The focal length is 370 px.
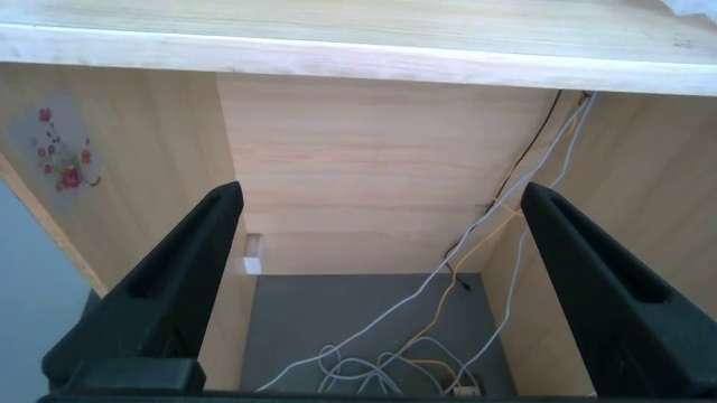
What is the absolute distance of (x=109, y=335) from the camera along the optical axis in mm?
73

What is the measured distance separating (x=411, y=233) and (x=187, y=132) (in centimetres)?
65.0

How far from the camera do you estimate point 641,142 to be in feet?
1.991

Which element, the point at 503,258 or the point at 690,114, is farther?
the point at 503,258

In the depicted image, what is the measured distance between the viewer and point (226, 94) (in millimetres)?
672

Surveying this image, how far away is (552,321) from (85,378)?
94.6 centimetres

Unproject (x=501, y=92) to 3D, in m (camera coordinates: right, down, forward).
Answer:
(0.289, -0.239, 0.724)

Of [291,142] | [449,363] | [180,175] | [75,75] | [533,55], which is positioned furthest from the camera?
[449,363]

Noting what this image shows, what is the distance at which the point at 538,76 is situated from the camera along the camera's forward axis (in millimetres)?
202

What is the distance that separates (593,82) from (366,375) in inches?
35.81

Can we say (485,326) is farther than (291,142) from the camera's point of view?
Yes

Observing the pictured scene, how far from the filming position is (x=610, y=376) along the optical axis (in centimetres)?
8.8

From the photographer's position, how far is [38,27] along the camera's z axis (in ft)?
0.570

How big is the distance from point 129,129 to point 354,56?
12.49 inches

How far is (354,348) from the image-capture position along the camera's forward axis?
3.304 feet

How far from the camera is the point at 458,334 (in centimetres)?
105.3

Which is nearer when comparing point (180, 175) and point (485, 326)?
point (180, 175)

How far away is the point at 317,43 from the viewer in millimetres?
182

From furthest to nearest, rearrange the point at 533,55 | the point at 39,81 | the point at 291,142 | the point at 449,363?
1. the point at 449,363
2. the point at 291,142
3. the point at 39,81
4. the point at 533,55

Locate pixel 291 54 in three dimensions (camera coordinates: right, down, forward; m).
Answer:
(-0.031, -0.080, 0.185)

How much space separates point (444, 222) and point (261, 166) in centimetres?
49.6

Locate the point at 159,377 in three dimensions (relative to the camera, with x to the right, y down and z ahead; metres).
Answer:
(-0.035, 0.029, 0.067)

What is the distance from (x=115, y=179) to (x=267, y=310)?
740 mm
